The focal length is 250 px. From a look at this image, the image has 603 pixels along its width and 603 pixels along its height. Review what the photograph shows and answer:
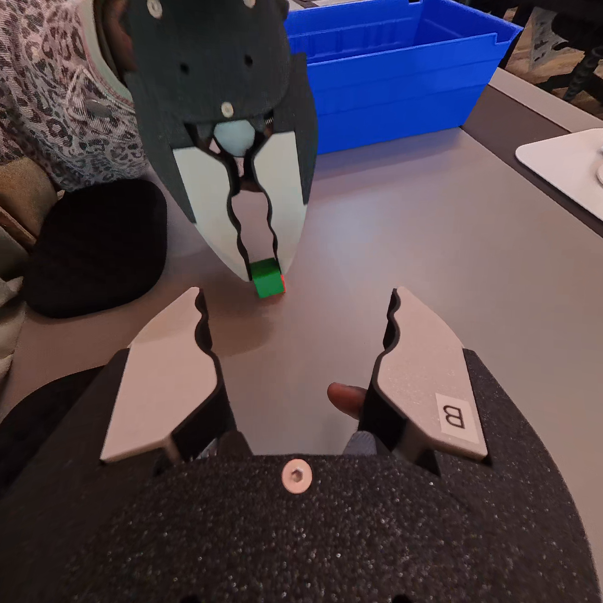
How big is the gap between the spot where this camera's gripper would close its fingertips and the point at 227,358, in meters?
0.105

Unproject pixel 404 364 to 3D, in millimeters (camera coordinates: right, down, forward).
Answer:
(33, 20, 81)

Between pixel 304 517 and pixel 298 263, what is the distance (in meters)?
0.229

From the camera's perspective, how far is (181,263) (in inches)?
10.48

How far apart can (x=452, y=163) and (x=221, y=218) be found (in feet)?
1.085

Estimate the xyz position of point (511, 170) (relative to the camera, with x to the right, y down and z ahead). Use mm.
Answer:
(266, -166, 321)

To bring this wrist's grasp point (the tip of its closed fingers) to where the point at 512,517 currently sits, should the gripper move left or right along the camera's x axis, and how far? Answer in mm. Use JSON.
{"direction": "right", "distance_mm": 42}

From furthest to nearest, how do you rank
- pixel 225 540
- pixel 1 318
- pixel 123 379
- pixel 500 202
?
pixel 500 202
pixel 1 318
pixel 123 379
pixel 225 540

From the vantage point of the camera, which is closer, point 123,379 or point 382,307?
point 123,379

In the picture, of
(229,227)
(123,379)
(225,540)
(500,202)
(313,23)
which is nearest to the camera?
(225,540)

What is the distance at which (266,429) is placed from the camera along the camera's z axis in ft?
0.595

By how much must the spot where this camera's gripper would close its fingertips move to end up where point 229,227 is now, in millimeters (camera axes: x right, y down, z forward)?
(-45, -40, 21)

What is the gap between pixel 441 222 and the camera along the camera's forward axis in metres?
0.280

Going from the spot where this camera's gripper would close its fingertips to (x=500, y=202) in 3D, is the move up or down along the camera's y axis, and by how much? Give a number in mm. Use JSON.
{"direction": "up", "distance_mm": 106}

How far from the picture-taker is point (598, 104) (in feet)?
5.479

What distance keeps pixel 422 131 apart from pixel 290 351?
1.255 feet

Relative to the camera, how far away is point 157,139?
13.4 cm

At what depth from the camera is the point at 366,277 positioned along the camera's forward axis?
0.247 meters

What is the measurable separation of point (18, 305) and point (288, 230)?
27.8cm

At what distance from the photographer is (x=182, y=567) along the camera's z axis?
0.128 ft

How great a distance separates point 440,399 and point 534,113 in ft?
1.818

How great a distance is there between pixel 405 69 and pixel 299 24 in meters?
0.216

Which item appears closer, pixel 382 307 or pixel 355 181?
pixel 382 307

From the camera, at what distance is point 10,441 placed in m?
0.167

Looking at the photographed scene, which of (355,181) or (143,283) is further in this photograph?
(355,181)

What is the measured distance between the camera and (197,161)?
14.3cm

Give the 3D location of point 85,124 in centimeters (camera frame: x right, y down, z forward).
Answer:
(-18.7, -15.3, 21.9)
